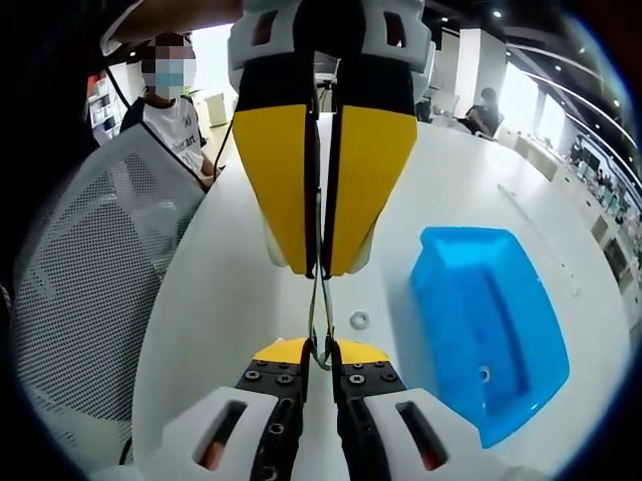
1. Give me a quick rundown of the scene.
Wide-angle view over a white table in an office-like room, with yellow-tipped gripper jaws at the top and bottom of the frame. A blue plastic tray sits on the right and a small metal ring-shaped part lies on the tabletop. There's a mesh-backed chair on the left and people in the background.
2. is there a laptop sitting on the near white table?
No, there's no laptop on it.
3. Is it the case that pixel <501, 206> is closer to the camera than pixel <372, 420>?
No
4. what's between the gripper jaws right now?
A thin, shiny metal piece that looks like a pair of tweezers.
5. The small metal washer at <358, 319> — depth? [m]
0.160 m
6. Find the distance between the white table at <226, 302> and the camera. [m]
0.167 m
